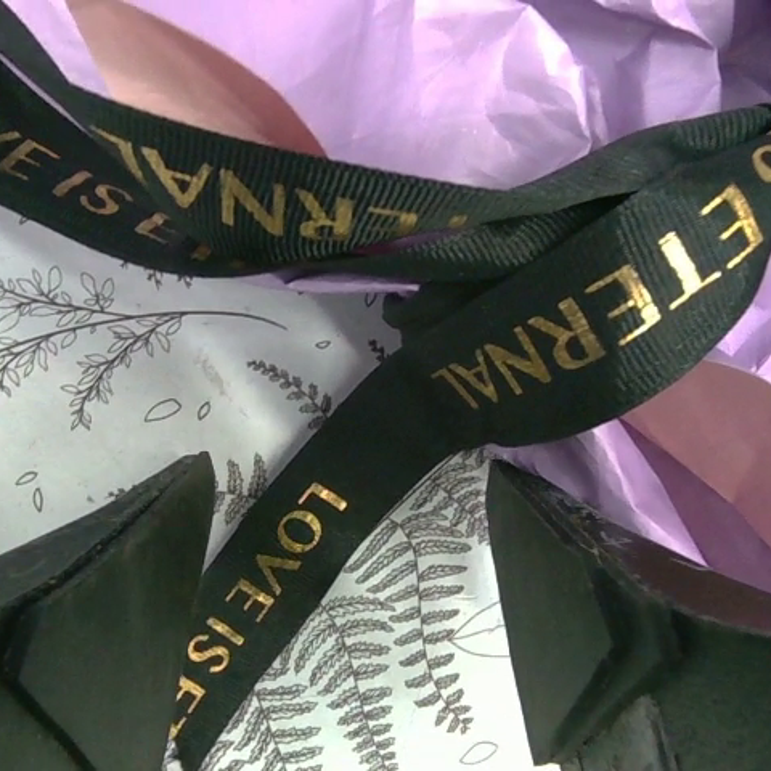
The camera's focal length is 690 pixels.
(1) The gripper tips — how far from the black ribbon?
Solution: Approx. 8 cm
